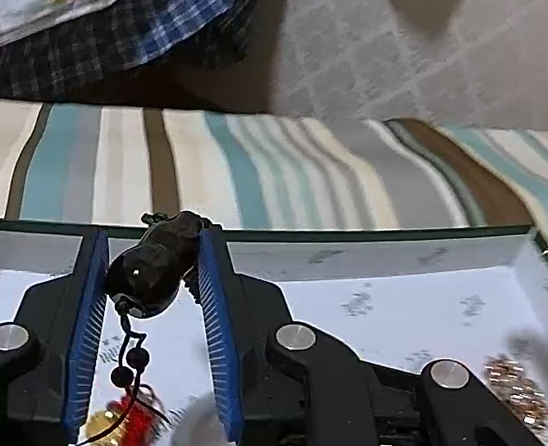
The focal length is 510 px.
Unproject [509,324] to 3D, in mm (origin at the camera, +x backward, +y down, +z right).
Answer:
(-284, 67, 147)

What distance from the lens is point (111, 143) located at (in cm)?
32.3

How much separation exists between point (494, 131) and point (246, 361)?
1.646 ft

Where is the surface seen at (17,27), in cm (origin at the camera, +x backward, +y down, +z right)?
(-49.6, -22.1, -29.2)

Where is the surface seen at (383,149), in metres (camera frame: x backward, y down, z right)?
(-0.400, -0.056, 0.089)

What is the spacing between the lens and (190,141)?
345mm

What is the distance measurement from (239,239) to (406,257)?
10.1 cm

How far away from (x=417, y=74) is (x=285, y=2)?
29.5cm

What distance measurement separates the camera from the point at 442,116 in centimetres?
90.0

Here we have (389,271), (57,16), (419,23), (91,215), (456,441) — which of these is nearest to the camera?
(456,441)

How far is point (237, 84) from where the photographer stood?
3.599ft

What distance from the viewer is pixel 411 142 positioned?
1.383 ft

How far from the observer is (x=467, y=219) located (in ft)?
1.111

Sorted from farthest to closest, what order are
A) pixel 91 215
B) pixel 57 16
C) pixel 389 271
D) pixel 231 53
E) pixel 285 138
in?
pixel 231 53, pixel 57 16, pixel 285 138, pixel 389 271, pixel 91 215

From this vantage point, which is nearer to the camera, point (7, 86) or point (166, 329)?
point (166, 329)

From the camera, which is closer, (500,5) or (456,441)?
(456,441)

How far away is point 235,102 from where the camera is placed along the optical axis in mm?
1130

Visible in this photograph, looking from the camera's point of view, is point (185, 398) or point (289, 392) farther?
point (185, 398)

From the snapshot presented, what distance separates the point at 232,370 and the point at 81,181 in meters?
0.231

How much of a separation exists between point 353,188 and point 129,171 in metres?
0.145

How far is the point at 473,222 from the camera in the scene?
1.110 ft

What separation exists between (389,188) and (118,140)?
187mm

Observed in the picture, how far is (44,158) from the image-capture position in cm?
29.2
